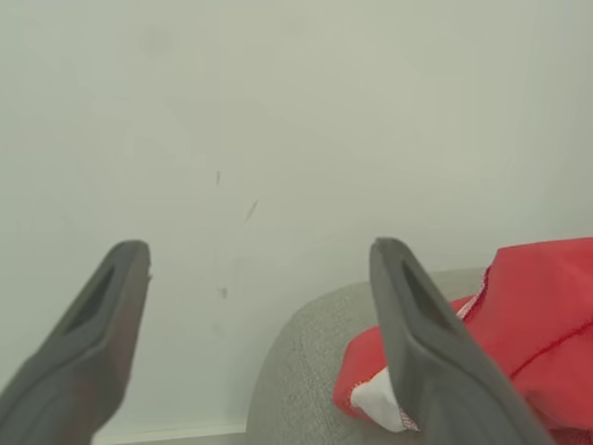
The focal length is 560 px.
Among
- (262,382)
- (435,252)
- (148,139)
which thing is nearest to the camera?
(262,382)

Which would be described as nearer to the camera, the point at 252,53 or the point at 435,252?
the point at 252,53

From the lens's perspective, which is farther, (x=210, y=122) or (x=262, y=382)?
(x=210, y=122)

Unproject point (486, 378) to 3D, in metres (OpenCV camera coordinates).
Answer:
(0.027, 0.022, 0.080)

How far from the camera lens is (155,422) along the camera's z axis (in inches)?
24.48

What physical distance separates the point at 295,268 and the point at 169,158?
172mm

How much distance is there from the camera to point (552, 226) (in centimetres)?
60.9

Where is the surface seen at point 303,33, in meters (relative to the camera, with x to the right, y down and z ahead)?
(0.005, -0.168, 0.497)

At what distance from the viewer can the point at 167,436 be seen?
0.627 m

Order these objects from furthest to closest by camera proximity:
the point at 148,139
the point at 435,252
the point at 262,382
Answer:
the point at 435,252 → the point at 148,139 → the point at 262,382

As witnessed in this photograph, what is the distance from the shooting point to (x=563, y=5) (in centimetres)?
52.3

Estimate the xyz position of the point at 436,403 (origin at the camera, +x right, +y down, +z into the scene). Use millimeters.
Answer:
(20, 26, 79)

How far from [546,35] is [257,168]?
11.79 inches

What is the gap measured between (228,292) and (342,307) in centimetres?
18.7

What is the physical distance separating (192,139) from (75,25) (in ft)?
0.443

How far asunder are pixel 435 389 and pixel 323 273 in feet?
1.668

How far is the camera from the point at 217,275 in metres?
0.568

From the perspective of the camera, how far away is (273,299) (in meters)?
0.589

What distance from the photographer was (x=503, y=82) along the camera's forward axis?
54.3 cm

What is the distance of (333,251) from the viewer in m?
0.579

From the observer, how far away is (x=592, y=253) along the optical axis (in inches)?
10.13

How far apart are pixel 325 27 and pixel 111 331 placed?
0.454 m

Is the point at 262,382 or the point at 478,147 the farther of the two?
the point at 478,147
